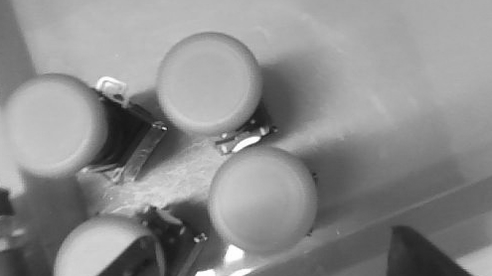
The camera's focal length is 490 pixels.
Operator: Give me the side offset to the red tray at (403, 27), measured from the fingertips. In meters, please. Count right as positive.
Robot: 0.064
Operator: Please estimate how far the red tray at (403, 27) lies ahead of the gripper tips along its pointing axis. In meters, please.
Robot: 0.156
